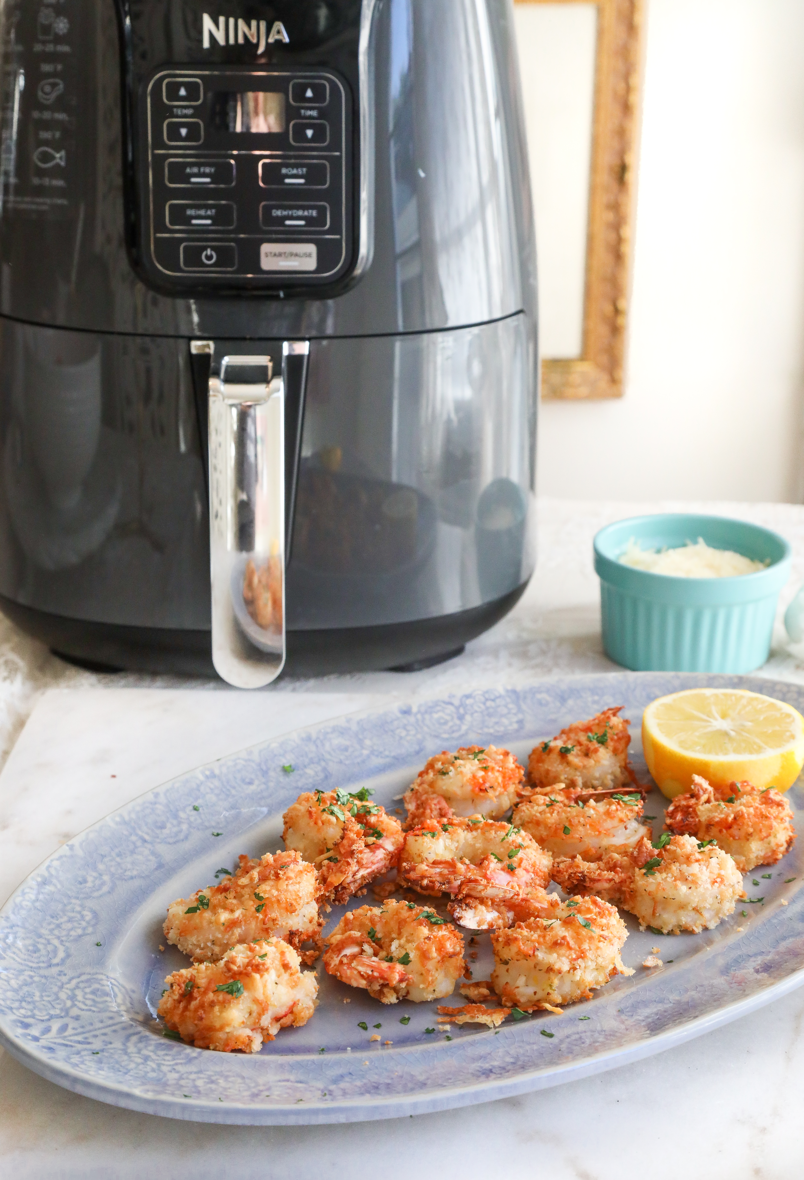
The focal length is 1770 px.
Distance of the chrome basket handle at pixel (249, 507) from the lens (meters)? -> It's 0.731 m away.
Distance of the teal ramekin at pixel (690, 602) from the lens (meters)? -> It's 0.830 m away.
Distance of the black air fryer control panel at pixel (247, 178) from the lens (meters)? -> It's 0.731 m away.
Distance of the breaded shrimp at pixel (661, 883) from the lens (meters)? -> It's 0.651 m away.
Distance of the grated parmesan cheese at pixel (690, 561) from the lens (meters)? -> It's 0.880 m away.
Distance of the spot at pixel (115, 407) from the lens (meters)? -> It's 0.767 m away.
